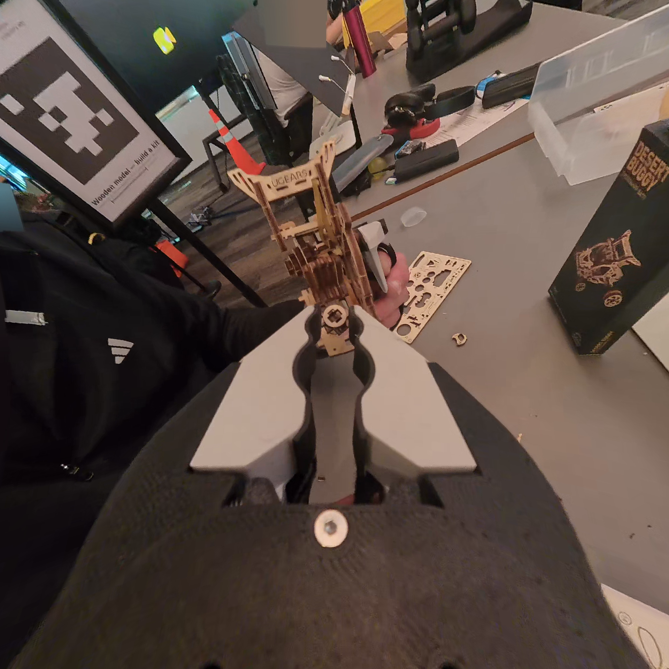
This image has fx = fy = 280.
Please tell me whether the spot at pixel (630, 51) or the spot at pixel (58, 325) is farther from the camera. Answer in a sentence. My answer is the spot at pixel (630, 51).
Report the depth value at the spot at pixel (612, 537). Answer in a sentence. It's roughly 22.5 cm from the lens.
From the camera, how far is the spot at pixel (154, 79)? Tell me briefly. Around 270.0 cm.
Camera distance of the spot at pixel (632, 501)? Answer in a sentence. Its depth is about 23.0 cm.
